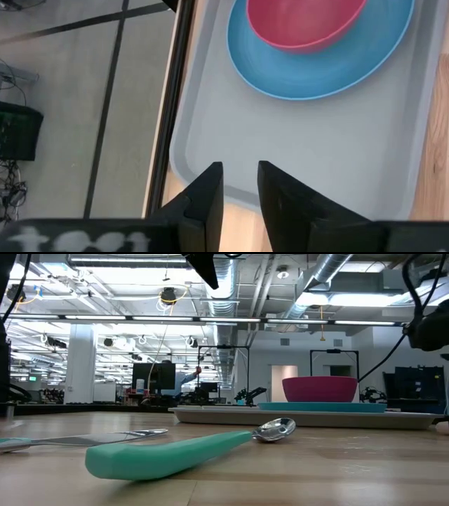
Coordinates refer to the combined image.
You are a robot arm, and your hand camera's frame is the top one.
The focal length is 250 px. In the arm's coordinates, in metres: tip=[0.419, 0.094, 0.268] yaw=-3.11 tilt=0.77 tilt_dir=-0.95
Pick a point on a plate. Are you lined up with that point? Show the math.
Plate: at (264, 77)
Going straight down, the gripper lands at: (321, 189)
Gap right in the picture ≈ -0.065 m
Gap up in the picture ≈ 0.175 m
Picture right, in the arm's axes = (cos(yaw), sin(yaw)) = (cos(-3.11), sin(-3.11)) = (-1.000, -0.032)
Picture up, in the arm's axes = (-sin(yaw), cos(yaw)) = (0.032, -1.000)
Move = gap right × picture right + gap up × picture up = -0.065 × (-1.000, -0.032) + 0.175 × (0.032, -1.000) = (0.071, -0.173) m
Goal = tip + move = (0.419, 0.094) + (0.071, -0.173) = (0.490, -0.079) m
Distance to move = √(0.071² + (-0.173)²) = 0.187 m
Lined up (within 0.02 m)? 0.187 ≥ 0.02, so no
